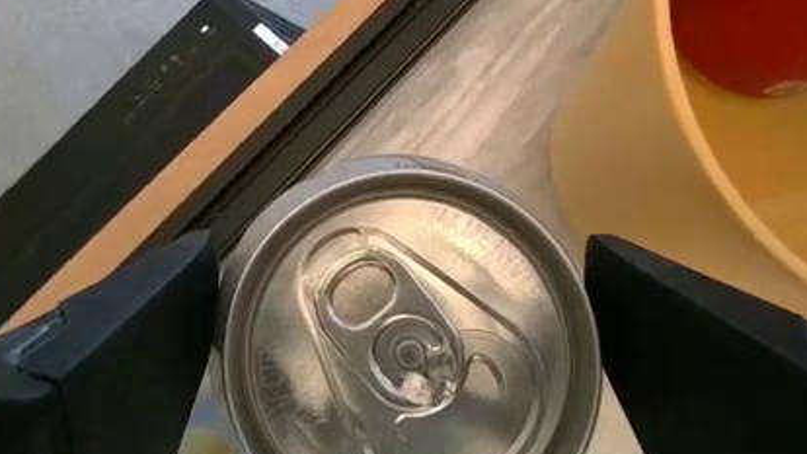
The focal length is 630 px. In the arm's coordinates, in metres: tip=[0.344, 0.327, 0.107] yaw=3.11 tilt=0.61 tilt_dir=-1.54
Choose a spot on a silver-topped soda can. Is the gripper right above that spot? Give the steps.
Silver-topped soda can: at (408, 328)
Where the gripper would land: (383, 264)
Error right in the picture ≈ 0.003 m
Error up in the picture ≈ -0.010 m
Picture right, in the arm's axes = (cos(yaw), sin(yaw)) = (cos(3.11), sin(3.11)) = (-1.000, 0.032)
Picture up, in the arm's axes = (-sin(yaw), cos(yaw)) = (-0.032, -1.000)
Move = error right × picture right + error up × picture up = 0.003 × (-1.000, 0.032) + (-0.010) × (-0.032, -1.000) = (-0.003, 0.010) m
Target = tip + move = (0.344, 0.327) + (-0.003, 0.010) = (0.341, 0.337) m
Length of the move = √((-0.003)² + 0.010²) = 0.010 m
Lined up (within 0.02 m)? 0.010 < 0.02, so yes
